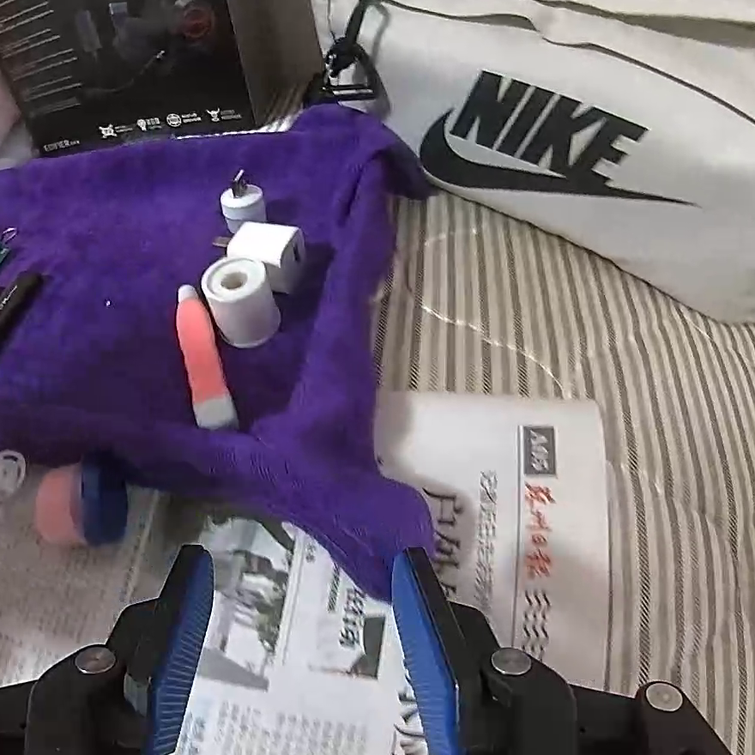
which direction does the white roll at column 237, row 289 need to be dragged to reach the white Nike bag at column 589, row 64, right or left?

right

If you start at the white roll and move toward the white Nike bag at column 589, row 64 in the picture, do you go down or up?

up

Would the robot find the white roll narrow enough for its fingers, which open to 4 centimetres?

yes

